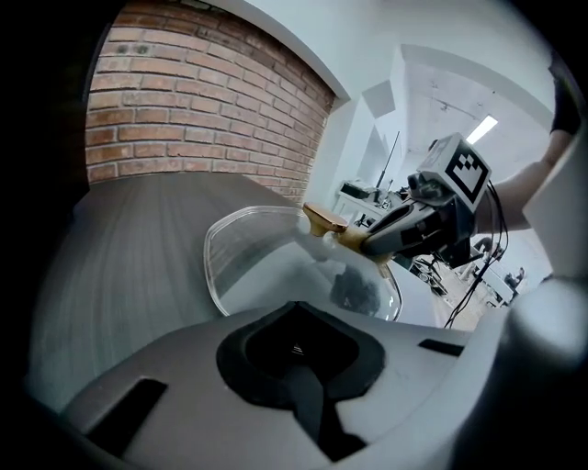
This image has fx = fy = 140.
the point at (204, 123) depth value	38.5cm
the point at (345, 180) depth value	104.5cm
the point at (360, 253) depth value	19.0cm
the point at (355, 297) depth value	15.5cm
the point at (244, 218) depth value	25.3cm
